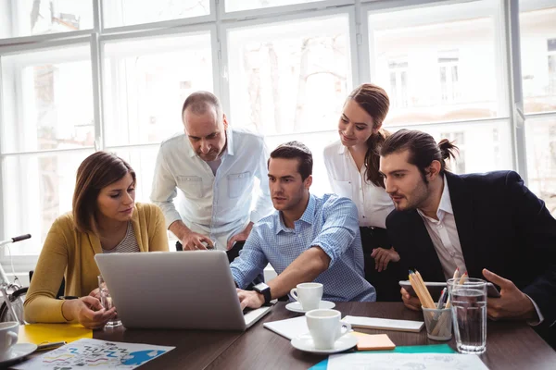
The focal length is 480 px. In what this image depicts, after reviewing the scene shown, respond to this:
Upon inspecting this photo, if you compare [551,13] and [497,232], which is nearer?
[497,232]

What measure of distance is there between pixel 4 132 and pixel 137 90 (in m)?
1.12

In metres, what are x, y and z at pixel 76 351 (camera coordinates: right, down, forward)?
(-0.50, 0.42, 1.20)

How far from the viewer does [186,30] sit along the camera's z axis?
325cm

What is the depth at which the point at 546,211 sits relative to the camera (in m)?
1.63

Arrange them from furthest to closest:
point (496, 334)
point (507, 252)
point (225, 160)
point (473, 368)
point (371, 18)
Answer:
1. point (371, 18)
2. point (225, 160)
3. point (507, 252)
4. point (496, 334)
5. point (473, 368)

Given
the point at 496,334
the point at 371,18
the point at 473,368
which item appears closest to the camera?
the point at 473,368

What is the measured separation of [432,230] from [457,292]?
2.56 feet

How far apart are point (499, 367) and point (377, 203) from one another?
1.41m

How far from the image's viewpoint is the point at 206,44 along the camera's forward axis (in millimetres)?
3375

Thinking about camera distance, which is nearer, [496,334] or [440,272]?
[496,334]

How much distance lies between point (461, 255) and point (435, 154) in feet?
1.28

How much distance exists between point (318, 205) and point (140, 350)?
41.9 inches

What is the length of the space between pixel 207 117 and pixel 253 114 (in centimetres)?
100

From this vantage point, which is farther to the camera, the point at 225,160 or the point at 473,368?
the point at 225,160

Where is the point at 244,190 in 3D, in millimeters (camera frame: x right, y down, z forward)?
(-187, 28, 2652)

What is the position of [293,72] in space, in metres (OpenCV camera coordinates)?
(0.10, -0.76, 3.22)

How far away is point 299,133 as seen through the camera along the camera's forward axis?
3.15m

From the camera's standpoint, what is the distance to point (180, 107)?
346 cm

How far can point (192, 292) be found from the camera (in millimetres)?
1263

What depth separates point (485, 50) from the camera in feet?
9.69

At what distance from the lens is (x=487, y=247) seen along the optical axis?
1.66 m

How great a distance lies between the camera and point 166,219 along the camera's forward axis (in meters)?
2.61
